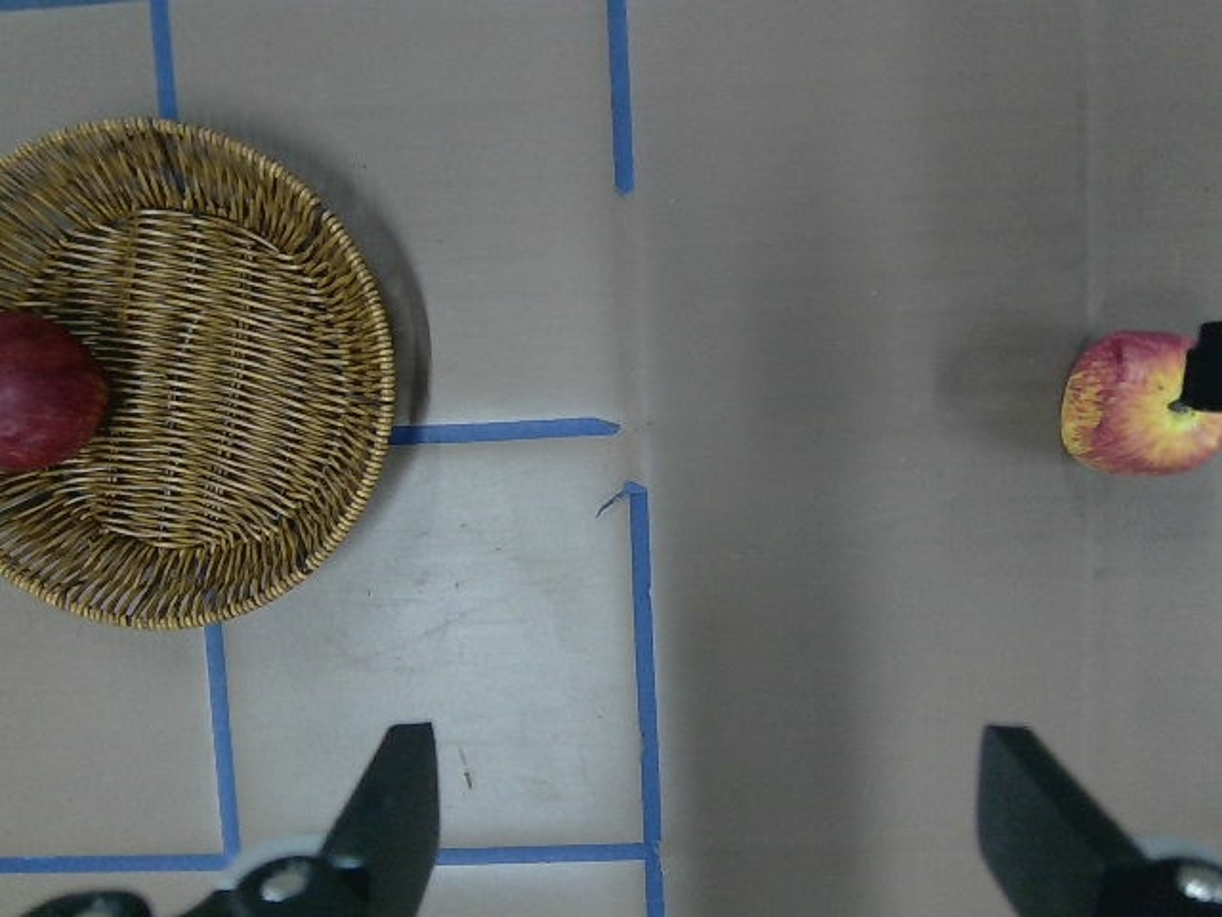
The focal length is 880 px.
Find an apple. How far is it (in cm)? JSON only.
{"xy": [52, 383], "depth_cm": 41.0}
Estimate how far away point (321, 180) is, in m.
0.458
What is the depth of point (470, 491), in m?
0.470
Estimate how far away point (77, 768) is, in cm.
48.7
